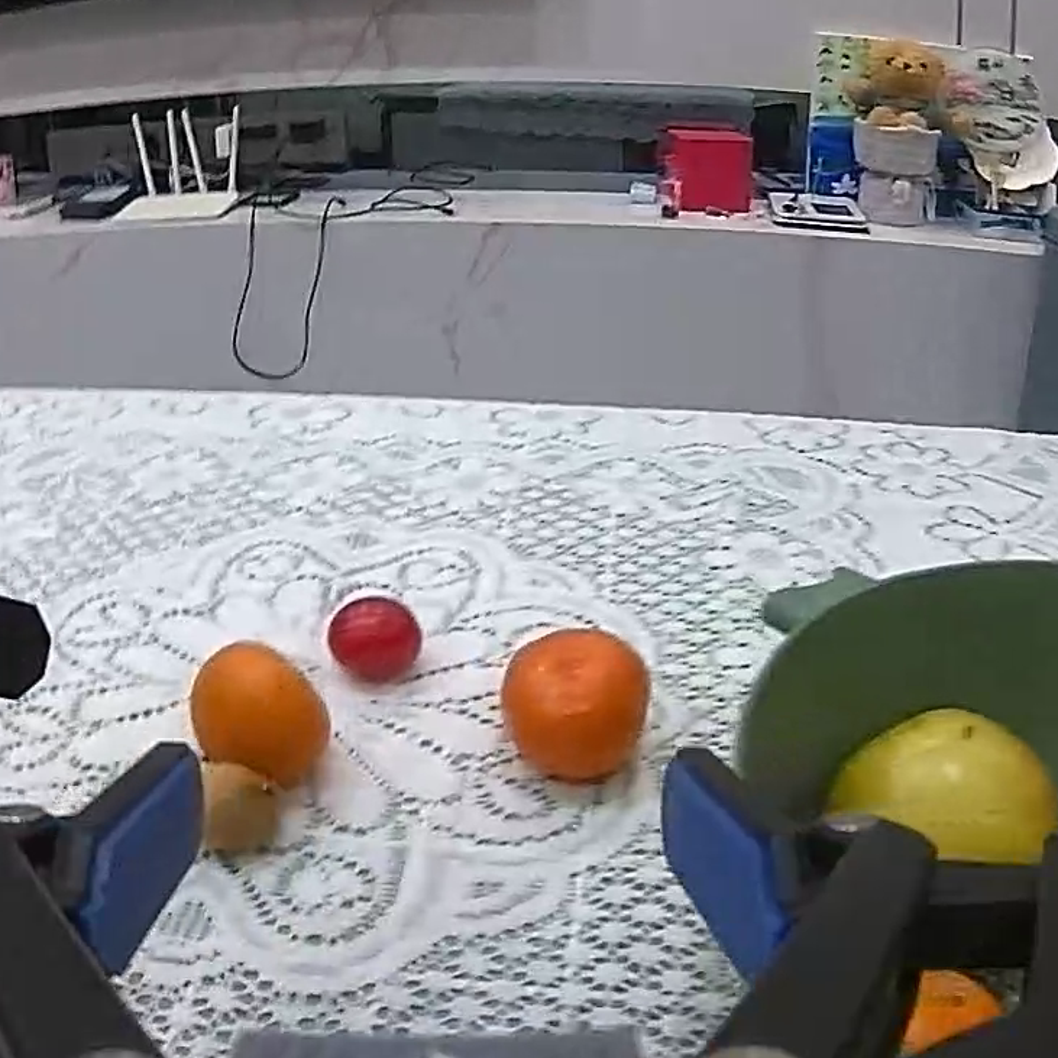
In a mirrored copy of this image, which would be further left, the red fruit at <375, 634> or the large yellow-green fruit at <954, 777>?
the large yellow-green fruit
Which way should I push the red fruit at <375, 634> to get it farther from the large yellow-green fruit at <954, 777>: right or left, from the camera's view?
left
